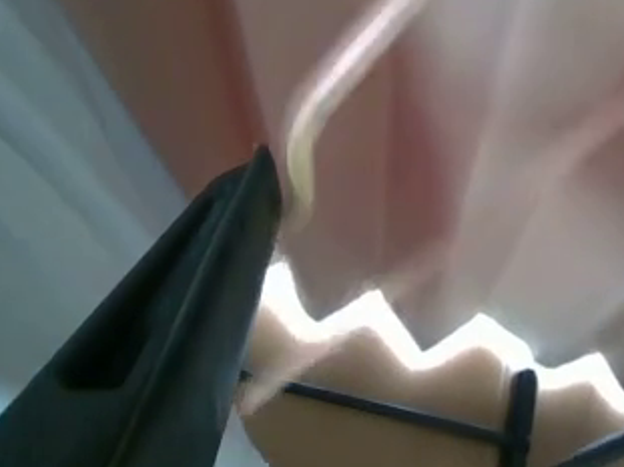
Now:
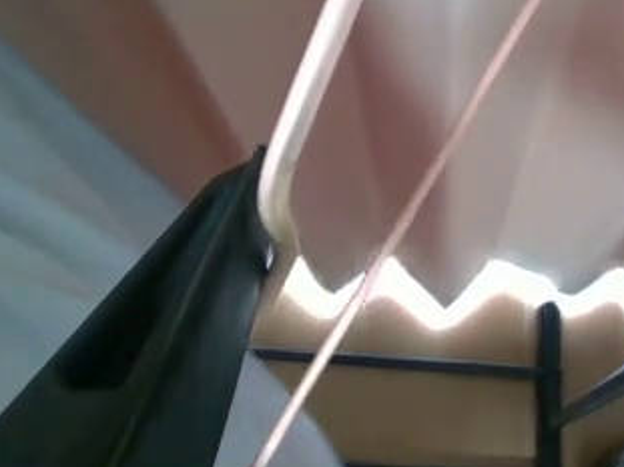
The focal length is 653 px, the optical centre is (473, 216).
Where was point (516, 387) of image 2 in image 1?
[481, 451]
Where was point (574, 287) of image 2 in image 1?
[554, 360]
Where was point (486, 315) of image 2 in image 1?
[462, 369]
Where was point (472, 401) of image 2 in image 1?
[435, 457]
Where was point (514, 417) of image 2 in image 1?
out of view
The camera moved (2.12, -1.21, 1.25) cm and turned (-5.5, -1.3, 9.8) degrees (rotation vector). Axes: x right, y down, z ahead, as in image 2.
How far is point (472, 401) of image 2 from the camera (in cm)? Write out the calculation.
Same point in image 1: (435, 457)
Lens distortion: small
Without the rotation = (435, 457) rotated by (5.5, 1.3, -9.8) degrees = (486, 390)
Parallax in x = 486 − 472 = 14 px
Pixels from centre = 486 − 473 = 13 px
Depth = (focal length × move right − pixels from centre × move ahead) ÷ parallax = (653 × 2.12 − 13 × 1.25) ÷ 14 = (1384.36 − 16.25) ÷ 14 = 1368.11 ÷ 14 = 97.7 cm
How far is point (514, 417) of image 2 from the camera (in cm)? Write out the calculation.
Same point in image 1: out of view, so can't triangulate
Depth by eye ≈ 96.7 cm
